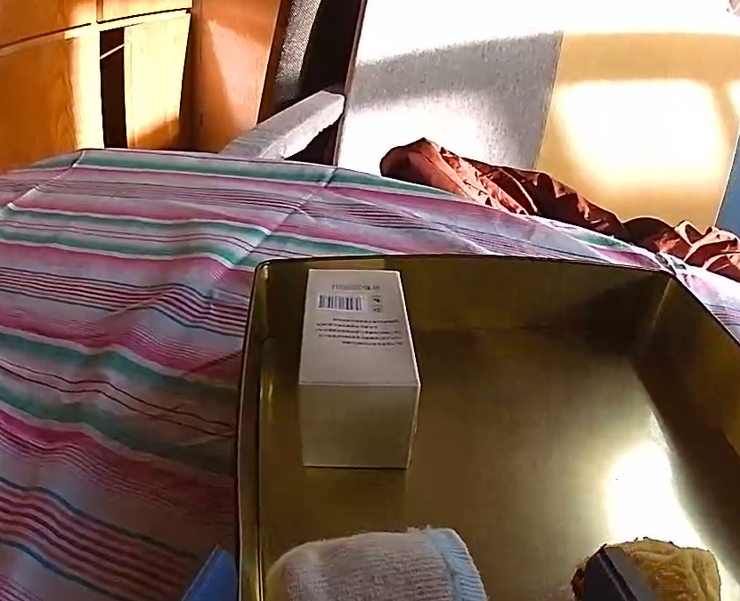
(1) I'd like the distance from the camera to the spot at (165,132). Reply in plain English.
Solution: It's 123.6 centimetres away.
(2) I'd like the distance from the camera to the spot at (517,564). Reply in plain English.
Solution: It's 20.4 centimetres away.
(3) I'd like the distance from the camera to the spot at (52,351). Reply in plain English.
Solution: It's 30.5 centimetres away.
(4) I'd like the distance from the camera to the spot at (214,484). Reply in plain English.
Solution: It's 23.1 centimetres away.
